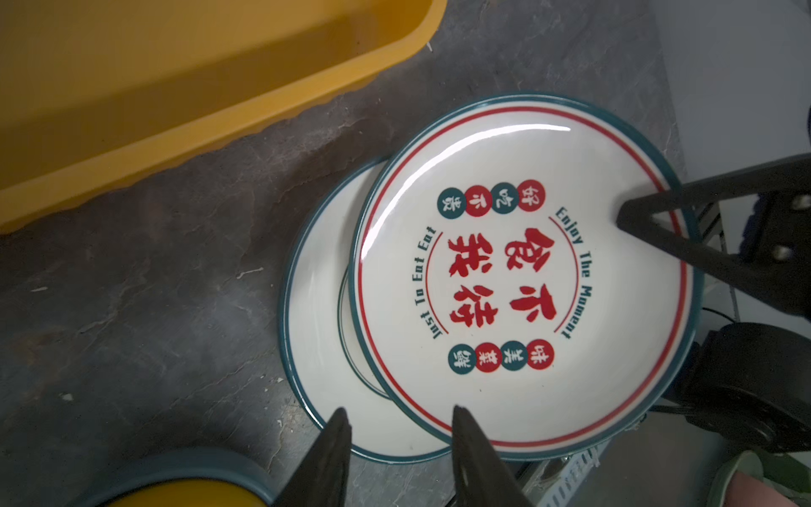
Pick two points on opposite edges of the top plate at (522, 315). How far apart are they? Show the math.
Actual span: about 19.6 cm
Edge pixels: (478, 103), (567, 453)
Span in the image = sqrt((567 - 478)^2 + (453 - 103)^2) = 361 px
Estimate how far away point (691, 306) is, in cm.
16.0
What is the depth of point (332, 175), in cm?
19.6
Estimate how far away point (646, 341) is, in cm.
16.7
